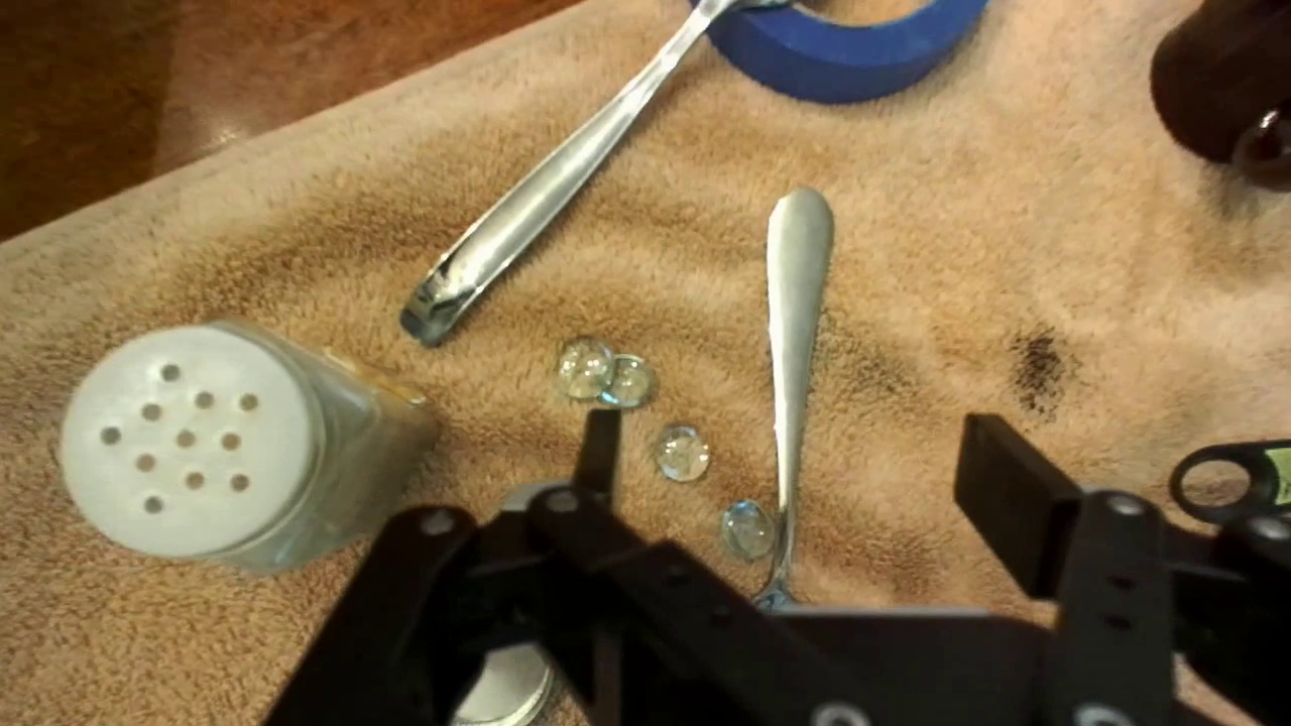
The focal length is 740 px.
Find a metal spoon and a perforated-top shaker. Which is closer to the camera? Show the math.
Metal spoon: pixel (800, 230), depth ≈ 25.4 cm
Perforated-top shaker: pixel (244, 445), depth ≈ 12.8 cm
Comparison: 12.8 < 25.4
Closer: perforated-top shaker
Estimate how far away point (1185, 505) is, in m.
0.23
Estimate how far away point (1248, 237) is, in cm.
27.6
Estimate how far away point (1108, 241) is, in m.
0.27
